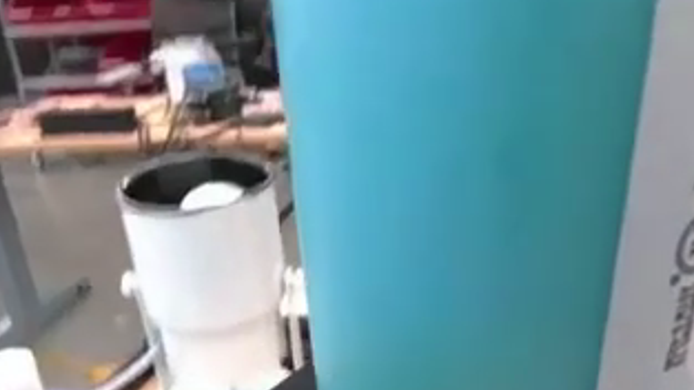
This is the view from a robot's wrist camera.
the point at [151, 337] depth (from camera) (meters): 0.546
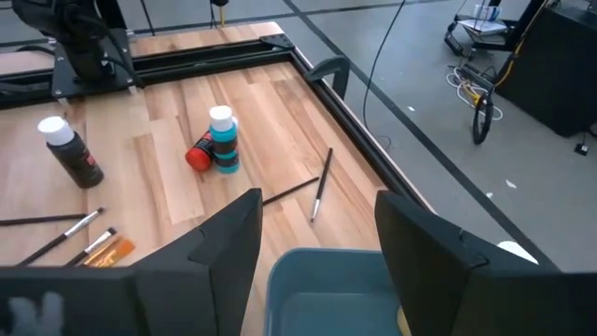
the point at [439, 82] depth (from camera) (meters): 2.181
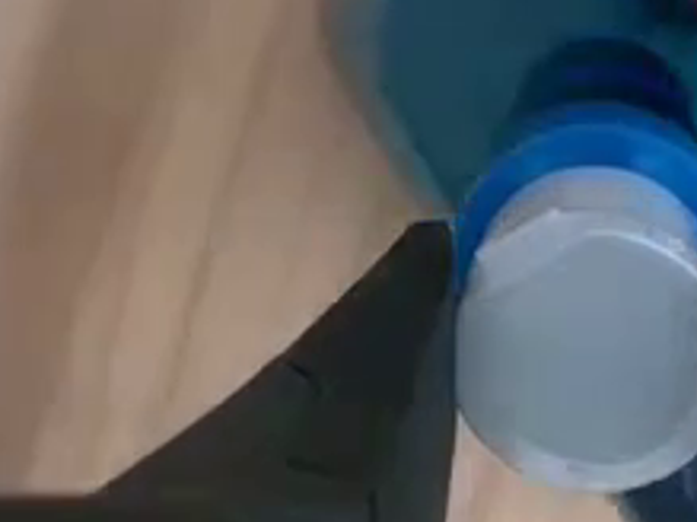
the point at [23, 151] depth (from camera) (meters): 0.236
